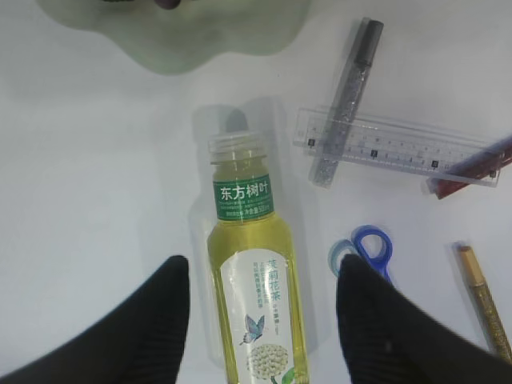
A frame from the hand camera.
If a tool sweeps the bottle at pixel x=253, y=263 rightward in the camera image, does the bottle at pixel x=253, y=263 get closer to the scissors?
yes
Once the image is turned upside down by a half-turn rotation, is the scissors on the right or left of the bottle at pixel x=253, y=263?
left
